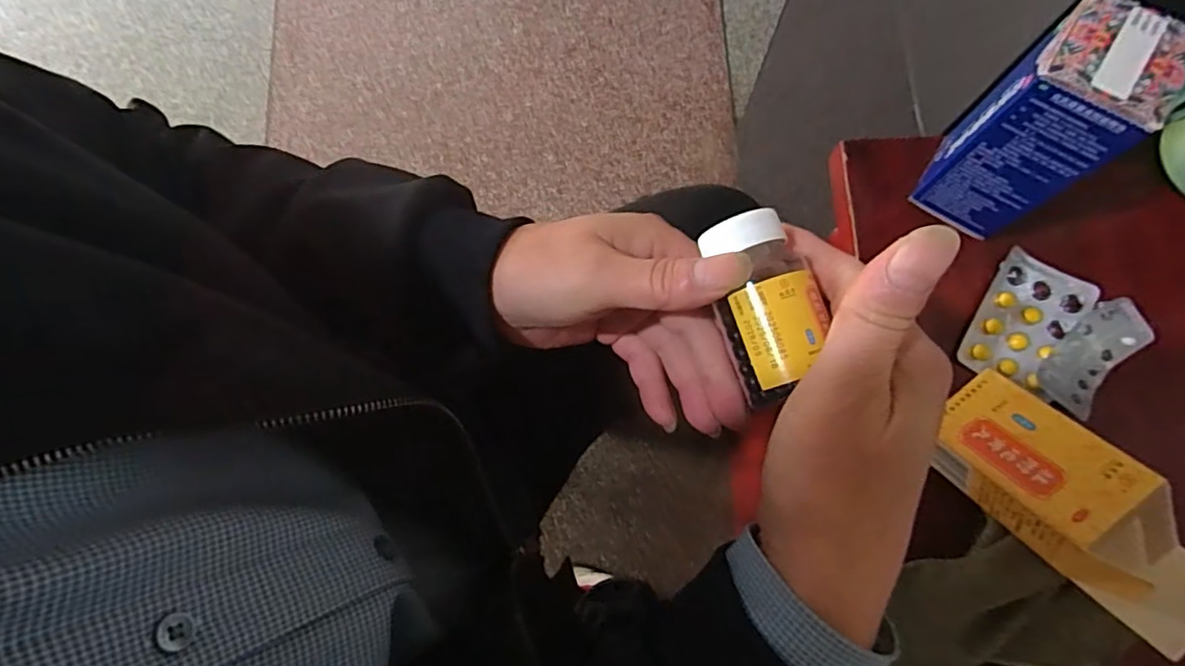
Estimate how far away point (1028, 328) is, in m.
0.340
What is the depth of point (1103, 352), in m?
0.340
